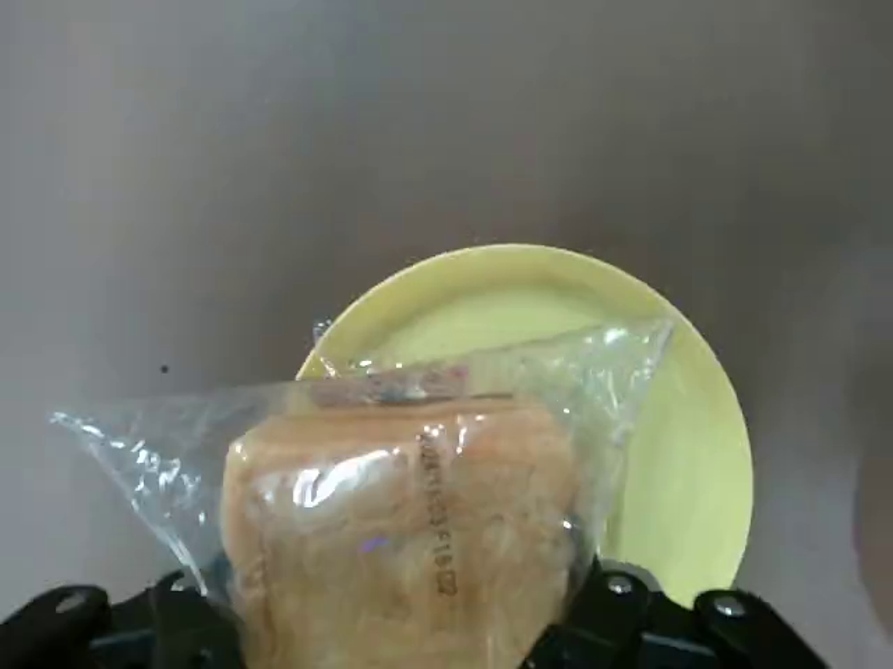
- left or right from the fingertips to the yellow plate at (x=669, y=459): right
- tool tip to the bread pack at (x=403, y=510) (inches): 1.6
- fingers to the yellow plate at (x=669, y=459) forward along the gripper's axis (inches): 2.7
